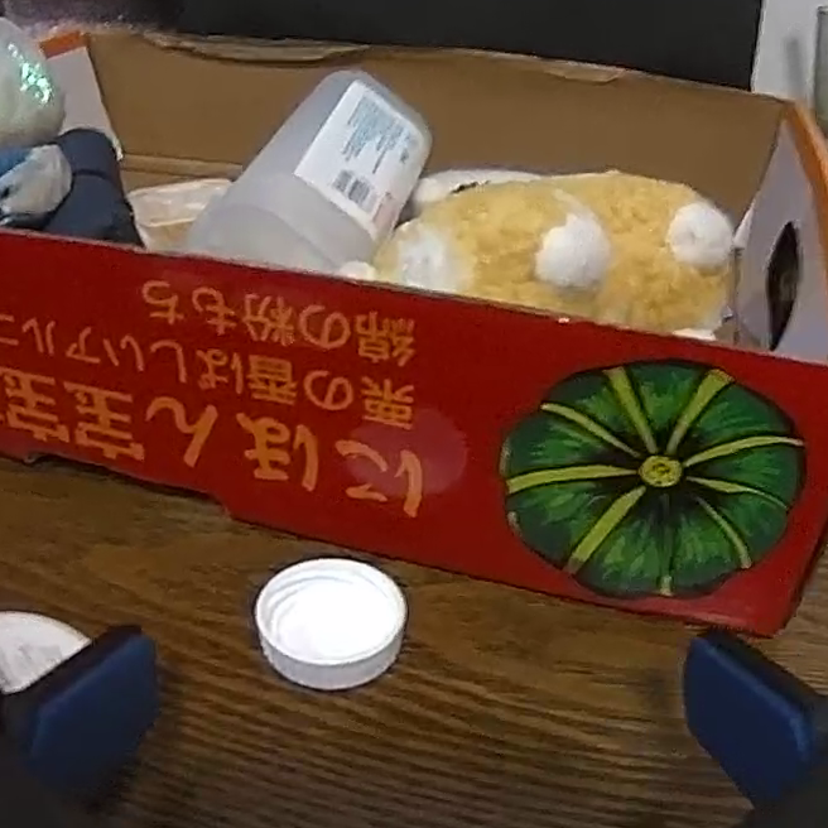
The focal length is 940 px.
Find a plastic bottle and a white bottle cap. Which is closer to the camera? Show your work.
Plastic bottle: at (318, 189), depth ≈ 23.0 cm
White bottle cap: at (331, 625), depth ≈ 18.4 cm
Compare the depths: 18.4 < 23.0
Closer to the camera: white bottle cap
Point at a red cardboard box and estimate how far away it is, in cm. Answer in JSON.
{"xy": [299, 417], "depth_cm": 19.6}
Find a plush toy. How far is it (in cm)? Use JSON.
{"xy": [552, 253], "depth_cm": 19.9}
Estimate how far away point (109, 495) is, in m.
0.23
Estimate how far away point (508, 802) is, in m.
0.16
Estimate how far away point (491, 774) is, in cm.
16.7
